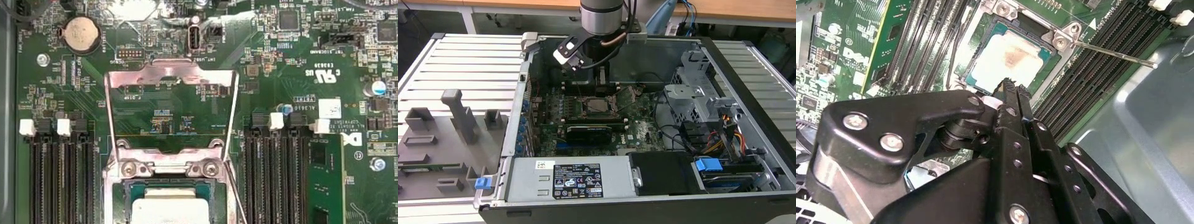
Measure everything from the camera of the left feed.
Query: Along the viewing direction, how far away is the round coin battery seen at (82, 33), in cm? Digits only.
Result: 20.2
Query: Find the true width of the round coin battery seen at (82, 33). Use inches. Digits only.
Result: 0.9
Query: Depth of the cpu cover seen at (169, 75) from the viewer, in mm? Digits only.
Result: 194
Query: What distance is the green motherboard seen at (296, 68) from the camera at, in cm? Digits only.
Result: 20.5
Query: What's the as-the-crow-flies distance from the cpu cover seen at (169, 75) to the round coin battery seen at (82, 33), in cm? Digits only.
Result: 5.6
